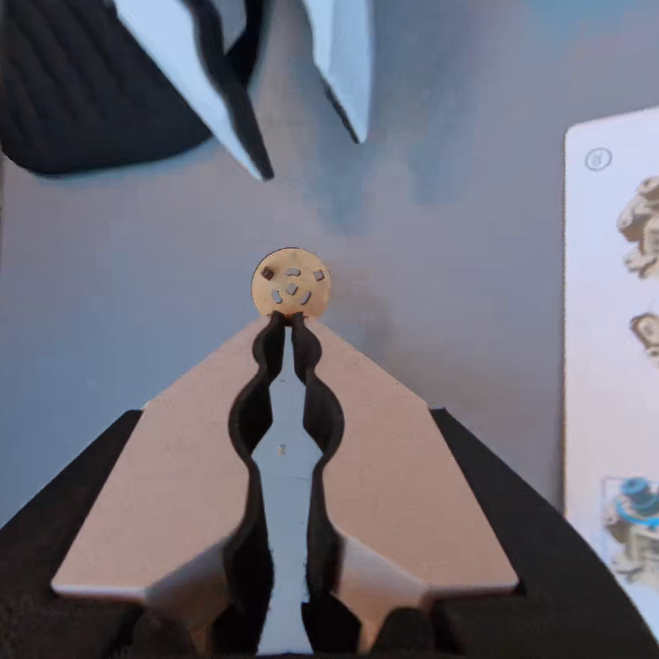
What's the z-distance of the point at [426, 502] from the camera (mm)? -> 76 mm.
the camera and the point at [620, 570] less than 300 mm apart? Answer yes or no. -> Yes.
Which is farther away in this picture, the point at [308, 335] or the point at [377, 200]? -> The point at [377, 200].
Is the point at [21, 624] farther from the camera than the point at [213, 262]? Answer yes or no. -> No.
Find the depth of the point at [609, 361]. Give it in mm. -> 145 mm.
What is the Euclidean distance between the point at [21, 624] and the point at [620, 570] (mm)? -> 145 mm.
